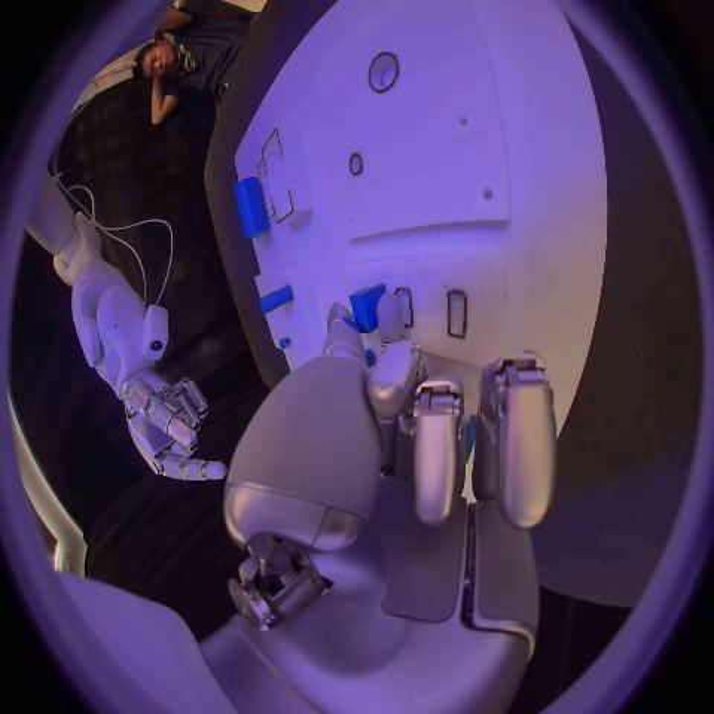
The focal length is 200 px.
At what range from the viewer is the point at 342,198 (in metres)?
0.129

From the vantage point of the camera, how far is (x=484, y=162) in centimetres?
6.7

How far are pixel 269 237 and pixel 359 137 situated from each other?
6.72 inches

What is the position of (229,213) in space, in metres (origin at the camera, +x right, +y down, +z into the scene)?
(-0.263, -0.231, 0.320)

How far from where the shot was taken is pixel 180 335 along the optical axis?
0.748 meters

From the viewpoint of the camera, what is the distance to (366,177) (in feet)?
0.360

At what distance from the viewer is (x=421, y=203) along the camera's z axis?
9.5 centimetres

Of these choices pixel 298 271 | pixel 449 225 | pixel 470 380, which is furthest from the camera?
pixel 298 271

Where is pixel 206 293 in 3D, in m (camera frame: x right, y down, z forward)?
(-0.752, -0.246, 0.802)

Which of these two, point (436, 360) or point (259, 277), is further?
point (259, 277)

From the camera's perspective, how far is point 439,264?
0.104 meters

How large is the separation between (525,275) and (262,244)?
292 millimetres

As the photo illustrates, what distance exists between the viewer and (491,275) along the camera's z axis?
0.089 meters

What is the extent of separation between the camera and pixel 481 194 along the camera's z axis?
74 millimetres

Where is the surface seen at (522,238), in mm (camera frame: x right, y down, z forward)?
(79, -46, 74)

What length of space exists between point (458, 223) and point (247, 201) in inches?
8.77

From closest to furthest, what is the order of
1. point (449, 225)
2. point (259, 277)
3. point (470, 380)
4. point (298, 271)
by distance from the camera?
point (449, 225) → point (470, 380) → point (298, 271) → point (259, 277)

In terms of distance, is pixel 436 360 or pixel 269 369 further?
pixel 269 369

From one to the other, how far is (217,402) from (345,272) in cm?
108.1

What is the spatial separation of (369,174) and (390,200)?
2.1 cm

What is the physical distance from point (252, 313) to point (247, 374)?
2.486ft

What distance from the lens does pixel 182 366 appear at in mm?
769
